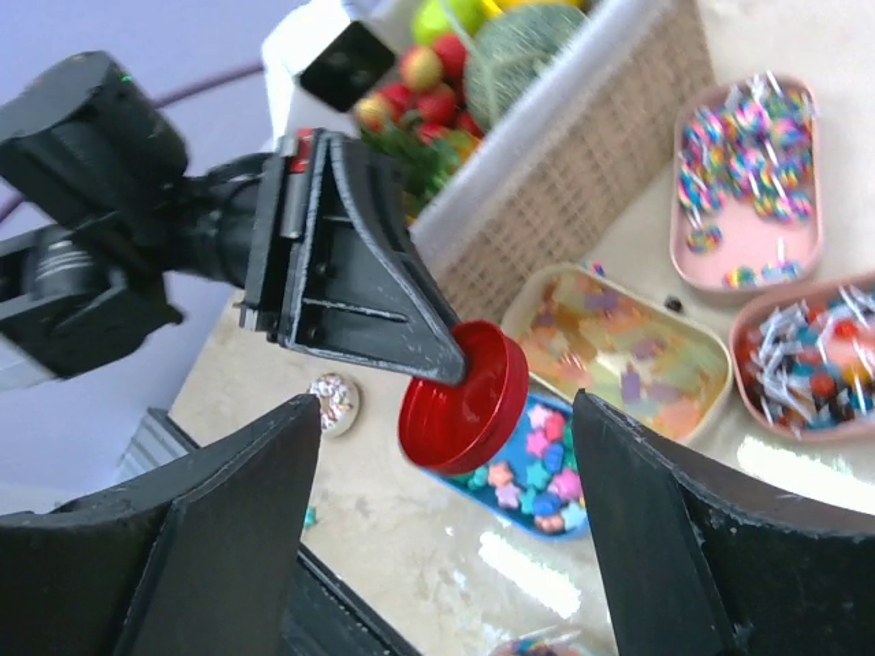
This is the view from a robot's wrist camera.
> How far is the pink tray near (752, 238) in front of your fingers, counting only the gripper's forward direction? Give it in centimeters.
Approximately 26 centimeters.
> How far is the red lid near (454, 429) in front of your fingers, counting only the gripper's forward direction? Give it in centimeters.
Approximately 3 centimeters.
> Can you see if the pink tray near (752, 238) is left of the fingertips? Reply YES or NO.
NO
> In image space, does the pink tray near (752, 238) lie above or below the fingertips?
Above.
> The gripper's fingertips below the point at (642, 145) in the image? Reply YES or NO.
YES.
